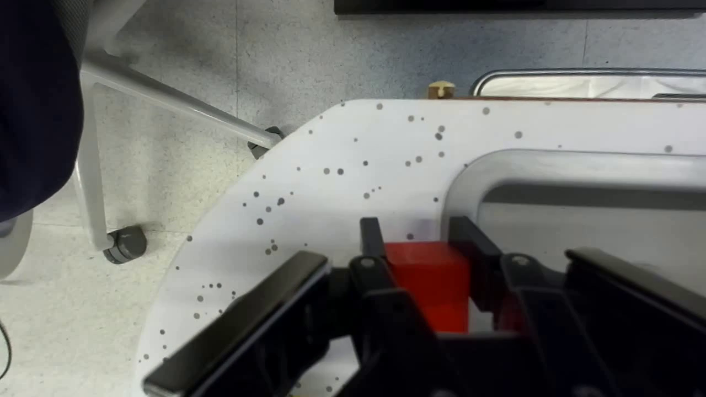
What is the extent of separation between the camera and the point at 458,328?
14.3cm

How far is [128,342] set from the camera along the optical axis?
0.86m

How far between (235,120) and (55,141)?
0.35 metres

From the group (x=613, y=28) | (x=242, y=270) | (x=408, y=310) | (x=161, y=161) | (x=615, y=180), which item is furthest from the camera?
(x=161, y=161)

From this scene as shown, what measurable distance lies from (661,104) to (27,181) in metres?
0.42

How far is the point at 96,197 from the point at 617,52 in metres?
0.94

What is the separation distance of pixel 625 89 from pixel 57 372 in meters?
1.13

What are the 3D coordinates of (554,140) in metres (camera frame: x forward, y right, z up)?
(0.170, 0.084, 0.025)

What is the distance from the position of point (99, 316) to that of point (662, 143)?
1.00 meters

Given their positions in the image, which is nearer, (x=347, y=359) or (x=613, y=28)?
(x=347, y=359)

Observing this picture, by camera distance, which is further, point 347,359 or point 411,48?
point 411,48

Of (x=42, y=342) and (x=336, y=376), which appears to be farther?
(x=42, y=342)

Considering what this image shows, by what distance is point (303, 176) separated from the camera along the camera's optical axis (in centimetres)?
18.4

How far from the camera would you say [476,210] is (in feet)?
0.57

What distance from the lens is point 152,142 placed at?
79.6cm

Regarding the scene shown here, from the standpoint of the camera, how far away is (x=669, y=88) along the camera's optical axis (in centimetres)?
28.3

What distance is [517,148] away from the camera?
0.17 m

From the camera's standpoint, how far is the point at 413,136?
0.574 ft

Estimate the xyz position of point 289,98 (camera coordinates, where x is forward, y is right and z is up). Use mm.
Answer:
(754, -118, 188)

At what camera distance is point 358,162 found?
0.18 m

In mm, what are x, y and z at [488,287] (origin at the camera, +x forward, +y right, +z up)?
(127, 43, -28)

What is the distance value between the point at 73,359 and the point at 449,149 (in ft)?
3.38

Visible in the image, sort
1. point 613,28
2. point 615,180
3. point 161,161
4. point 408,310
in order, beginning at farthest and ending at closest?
point 161,161 > point 613,28 > point 615,180 > point 408,310
